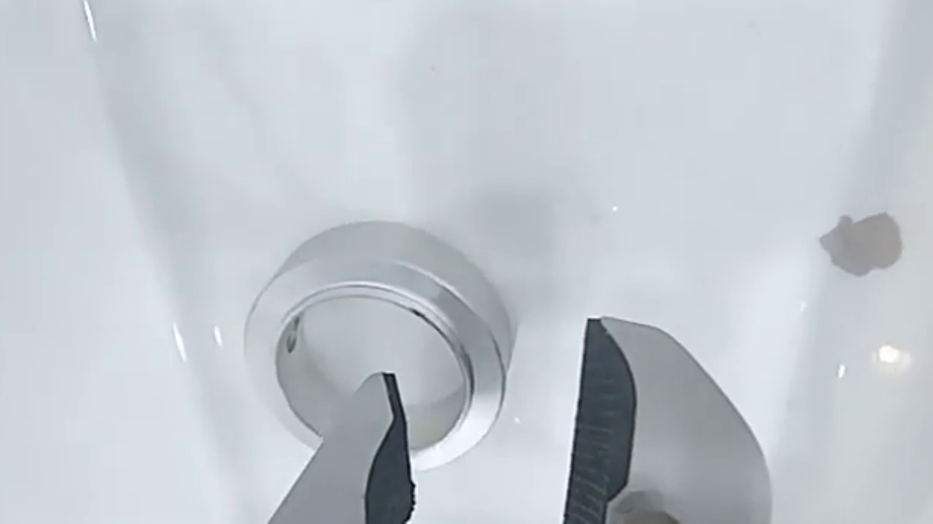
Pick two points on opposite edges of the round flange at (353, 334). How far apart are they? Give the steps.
Physical span: about 5.3 cm
Endpoints: (251, 313), (508, 366)
Span in pixels = sqrt((508 - 251)^2 + (366 - 313)^2) = 262 px
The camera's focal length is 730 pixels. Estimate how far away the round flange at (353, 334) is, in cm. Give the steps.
Distance from the camera = focal length * physical span / span in pixels = 730 * 5.3 / 262 = 14.8 cm
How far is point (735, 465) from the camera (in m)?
0.095
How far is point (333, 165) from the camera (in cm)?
13.6
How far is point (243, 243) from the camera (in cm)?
14.7
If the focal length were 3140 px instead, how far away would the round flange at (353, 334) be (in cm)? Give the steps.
Distance from the camera = focal length * physical span / span in pixels = 3140 * 5.3 / 262 = 63.5 cm
